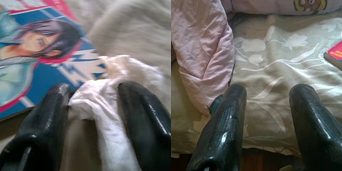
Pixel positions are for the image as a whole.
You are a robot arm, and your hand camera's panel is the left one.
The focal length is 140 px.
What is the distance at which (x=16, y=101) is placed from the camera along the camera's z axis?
0.092m

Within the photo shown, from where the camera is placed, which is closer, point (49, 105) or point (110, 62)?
point (49, 105)

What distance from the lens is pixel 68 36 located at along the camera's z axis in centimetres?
13.1

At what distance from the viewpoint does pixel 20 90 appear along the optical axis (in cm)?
9.6

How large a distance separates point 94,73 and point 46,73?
4.0 centimetres

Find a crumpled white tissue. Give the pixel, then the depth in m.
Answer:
(100, 107), 0.096 m

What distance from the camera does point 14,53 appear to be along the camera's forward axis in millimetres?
113

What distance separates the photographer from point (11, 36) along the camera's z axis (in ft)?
0.396

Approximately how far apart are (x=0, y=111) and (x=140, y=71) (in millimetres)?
105

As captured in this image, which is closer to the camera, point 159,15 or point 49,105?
point 49,105

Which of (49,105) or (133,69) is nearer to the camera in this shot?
(49,105)

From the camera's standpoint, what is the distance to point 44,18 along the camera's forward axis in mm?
138

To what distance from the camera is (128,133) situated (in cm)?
7.9

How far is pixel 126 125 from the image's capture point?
0.083m

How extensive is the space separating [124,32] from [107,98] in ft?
0.273

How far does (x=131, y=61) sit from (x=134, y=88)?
0.172ft

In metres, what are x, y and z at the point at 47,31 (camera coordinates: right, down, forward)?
(-0.035, -0.049, 0.130)

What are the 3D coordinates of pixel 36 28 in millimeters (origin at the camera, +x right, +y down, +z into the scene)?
(-44, -51, 129)
